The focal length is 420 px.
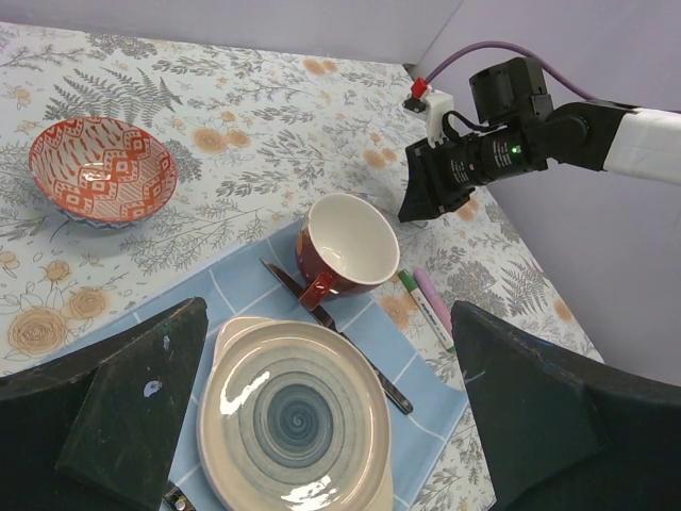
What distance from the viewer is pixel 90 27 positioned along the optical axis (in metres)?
0.515

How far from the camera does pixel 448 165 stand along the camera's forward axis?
19.97 inches

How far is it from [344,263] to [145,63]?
361 mm

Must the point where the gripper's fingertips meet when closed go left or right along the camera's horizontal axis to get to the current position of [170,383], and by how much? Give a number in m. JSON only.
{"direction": "left", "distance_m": 0.044}

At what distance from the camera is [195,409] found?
0.347 m

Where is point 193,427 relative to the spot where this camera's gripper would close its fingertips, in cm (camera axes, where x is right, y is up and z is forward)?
(-11.3, -12.0, 19.2)

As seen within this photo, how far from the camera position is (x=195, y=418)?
0.344 meters

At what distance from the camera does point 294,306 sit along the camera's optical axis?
1.478 feet

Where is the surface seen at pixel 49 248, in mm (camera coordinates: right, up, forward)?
(-249, 10, 364)

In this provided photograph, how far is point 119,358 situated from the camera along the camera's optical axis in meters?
0.091

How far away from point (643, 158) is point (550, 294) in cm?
39.9

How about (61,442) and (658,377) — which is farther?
(658,377)

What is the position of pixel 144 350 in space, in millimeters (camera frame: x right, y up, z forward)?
(-46, -22, 101)

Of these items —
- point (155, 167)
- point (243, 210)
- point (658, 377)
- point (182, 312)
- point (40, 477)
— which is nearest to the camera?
point (40, 477)

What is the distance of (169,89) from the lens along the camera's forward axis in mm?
526

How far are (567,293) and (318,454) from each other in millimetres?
594

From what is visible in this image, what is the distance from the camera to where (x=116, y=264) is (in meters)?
0.385

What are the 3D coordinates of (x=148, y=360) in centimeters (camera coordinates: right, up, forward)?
(-4.6, -2.5, 10.4)

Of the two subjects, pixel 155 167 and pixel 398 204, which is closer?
pixel 155 167

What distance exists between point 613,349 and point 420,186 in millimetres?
484

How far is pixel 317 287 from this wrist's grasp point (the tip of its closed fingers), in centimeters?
24.9

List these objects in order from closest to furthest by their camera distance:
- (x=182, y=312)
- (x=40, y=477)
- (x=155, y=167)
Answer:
(x=40, y=477)
(x=182, y=312)
(x=155, y=167)

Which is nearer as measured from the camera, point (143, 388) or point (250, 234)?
point (143, 388)

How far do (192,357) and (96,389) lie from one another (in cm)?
5.5

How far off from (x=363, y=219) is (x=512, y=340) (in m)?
0.383

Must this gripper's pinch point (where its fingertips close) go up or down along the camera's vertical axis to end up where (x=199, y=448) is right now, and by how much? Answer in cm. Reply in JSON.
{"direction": "down", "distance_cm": 12.9}

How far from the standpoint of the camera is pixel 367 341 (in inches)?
18.74
